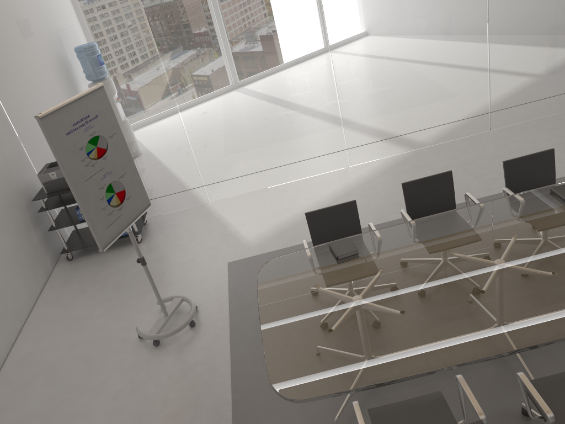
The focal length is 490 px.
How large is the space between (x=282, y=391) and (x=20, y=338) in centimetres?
334

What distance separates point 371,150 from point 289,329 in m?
3.85

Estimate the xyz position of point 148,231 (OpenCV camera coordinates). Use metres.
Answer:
(-1.66, 0.24, 6.04)

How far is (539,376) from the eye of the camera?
308cm

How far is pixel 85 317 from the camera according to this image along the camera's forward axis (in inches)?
187

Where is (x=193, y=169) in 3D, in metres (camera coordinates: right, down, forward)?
(-1.11, -0.53, 6.11)

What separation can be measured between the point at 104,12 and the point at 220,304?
3323 millimetres

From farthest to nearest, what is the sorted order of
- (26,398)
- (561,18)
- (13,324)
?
(561,18) > (13,324) > (26,398)

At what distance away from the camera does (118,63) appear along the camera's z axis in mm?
5436

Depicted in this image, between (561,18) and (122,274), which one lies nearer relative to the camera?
(122,274)

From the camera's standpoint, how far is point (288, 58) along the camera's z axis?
5.63 metres

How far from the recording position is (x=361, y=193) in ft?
18.6

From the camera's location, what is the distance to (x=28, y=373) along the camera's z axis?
4212 mm

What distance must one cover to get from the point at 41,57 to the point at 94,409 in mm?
3762

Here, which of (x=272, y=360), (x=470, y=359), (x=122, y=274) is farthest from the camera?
(x=122, y=274)

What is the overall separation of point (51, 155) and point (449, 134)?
16.2 ft

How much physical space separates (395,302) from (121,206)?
2195 mm

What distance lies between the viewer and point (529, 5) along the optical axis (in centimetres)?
566

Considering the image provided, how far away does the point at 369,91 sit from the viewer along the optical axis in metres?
5.91

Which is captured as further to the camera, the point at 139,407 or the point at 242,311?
the point at 242,311

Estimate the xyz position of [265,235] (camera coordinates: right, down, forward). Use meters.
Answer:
(-0.18, 0.26, 5.32)

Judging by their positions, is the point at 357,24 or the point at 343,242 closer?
the point at 343,242

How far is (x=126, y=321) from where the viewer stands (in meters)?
4.54
